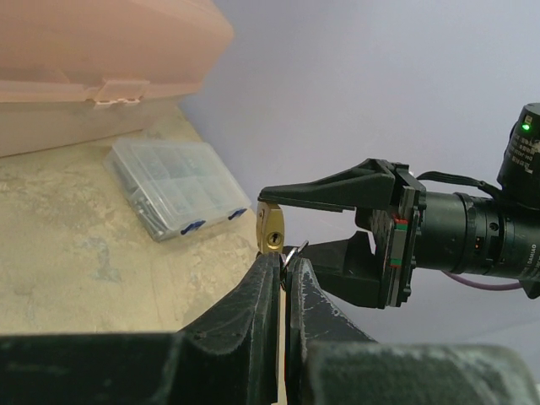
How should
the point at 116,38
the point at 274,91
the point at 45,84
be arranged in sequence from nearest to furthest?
the point at 45,84
the point at 116,38
the point at 274,91

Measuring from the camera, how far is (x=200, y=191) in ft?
1.721

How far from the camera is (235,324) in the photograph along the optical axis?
8.0 cm

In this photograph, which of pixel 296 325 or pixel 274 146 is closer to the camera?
pixel 296 325

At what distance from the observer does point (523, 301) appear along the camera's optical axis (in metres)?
0.567

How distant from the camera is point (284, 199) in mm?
221

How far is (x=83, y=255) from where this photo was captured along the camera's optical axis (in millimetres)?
373

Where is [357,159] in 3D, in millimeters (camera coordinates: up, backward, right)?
(80, -656, 162)

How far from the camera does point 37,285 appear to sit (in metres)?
0.323

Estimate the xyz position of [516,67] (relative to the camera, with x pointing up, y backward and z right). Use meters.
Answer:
(0.212, -0.531, 0.387)

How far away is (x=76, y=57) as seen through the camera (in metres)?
0.313

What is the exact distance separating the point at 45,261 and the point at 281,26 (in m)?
0.565

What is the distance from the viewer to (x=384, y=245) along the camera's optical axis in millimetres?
226

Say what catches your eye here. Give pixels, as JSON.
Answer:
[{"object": "key", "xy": [291, 252]}, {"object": "clear case", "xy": [174, 186]}]

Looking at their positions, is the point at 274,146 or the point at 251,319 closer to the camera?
the point at 251,319

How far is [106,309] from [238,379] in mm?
346

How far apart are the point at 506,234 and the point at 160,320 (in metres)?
0.333

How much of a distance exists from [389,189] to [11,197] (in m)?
0.344
